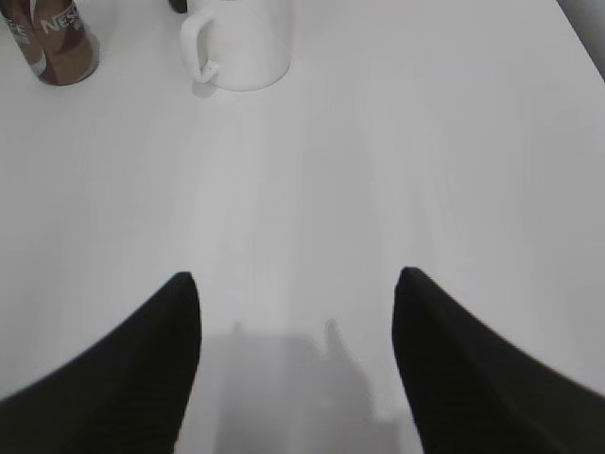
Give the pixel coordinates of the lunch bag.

not in the image

